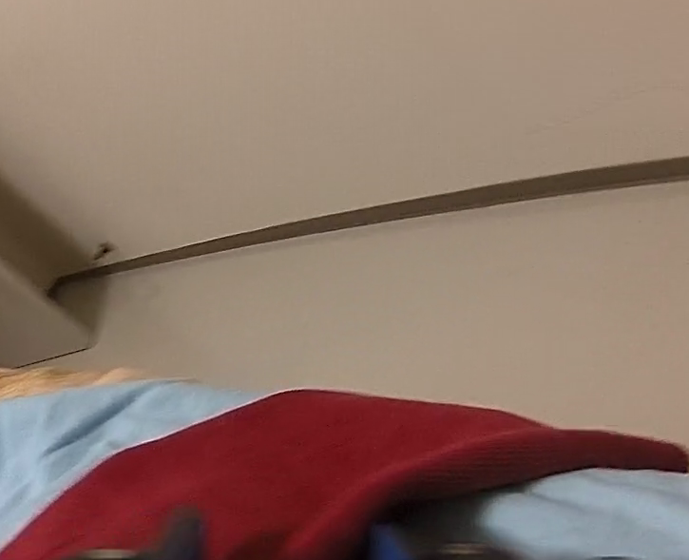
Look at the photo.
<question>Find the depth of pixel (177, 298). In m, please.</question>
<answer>2.114 m</answer>
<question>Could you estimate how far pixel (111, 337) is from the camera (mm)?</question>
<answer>2237 mm</answer>
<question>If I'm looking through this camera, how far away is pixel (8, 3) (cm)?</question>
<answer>145.5 cm</answer>
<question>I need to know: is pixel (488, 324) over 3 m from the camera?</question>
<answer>no</answer>
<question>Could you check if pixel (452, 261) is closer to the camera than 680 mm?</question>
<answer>no</answer>
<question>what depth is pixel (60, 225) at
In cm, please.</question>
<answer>222.1 cm</answer>
